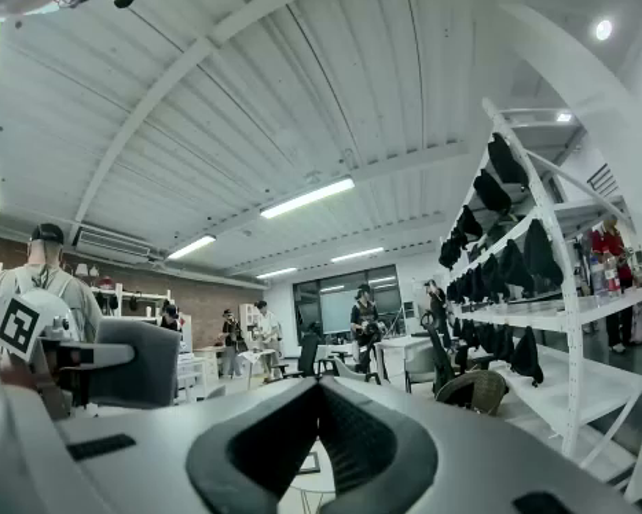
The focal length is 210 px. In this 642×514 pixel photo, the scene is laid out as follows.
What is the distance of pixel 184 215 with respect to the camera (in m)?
2.87

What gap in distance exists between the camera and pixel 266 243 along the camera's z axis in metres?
4.39

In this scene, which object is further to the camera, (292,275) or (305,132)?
(292,275)

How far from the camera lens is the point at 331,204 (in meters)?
3.23

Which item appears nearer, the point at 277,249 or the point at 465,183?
the point at 465,183

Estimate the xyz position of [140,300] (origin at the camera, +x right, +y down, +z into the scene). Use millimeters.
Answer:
(-3352, 733, 3081)

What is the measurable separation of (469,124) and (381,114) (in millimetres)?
1106

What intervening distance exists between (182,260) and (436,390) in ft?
17.50

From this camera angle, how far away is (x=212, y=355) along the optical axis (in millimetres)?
4166

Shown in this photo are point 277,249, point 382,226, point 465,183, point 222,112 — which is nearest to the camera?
point 222,112

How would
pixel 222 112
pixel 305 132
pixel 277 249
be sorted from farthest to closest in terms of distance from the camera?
1. pixel 277 249
2. pixel 305 132
3. pixel 222 112

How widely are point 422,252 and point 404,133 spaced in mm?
3546

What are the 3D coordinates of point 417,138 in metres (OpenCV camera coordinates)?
(1.053, -1.335, 2.038)

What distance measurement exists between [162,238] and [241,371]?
3338 millimetres

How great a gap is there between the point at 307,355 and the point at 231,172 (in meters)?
2.37

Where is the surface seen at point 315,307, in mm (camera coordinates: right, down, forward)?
(-136, 1219, 4926)

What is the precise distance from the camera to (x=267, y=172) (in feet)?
7.82

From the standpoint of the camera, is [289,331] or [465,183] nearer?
[465,183]

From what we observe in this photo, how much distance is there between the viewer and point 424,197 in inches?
126.70

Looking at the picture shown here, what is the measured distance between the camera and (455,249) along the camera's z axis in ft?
5.75

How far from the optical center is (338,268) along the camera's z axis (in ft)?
16.44

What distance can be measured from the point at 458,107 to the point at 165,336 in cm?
262.9

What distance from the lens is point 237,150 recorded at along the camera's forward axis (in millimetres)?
1994
